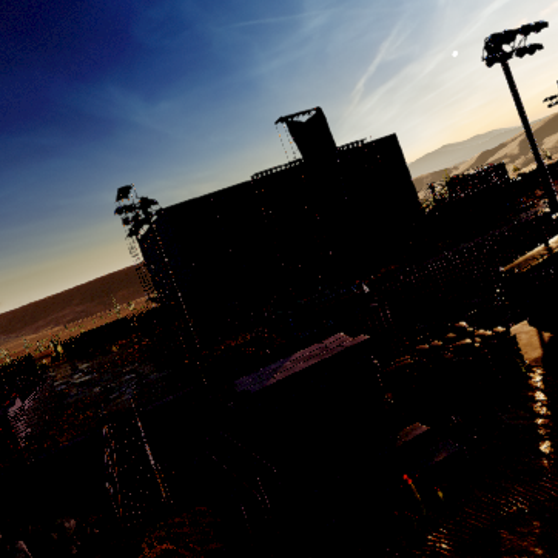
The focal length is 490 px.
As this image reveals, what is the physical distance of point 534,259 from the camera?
16584 mm

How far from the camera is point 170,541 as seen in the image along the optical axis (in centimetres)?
1356

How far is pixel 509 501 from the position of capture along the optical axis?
1092 cm

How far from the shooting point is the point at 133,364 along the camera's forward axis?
141 feet

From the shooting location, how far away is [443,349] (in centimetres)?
1748

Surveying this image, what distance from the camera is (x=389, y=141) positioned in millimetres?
48258

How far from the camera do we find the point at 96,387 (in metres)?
39.0
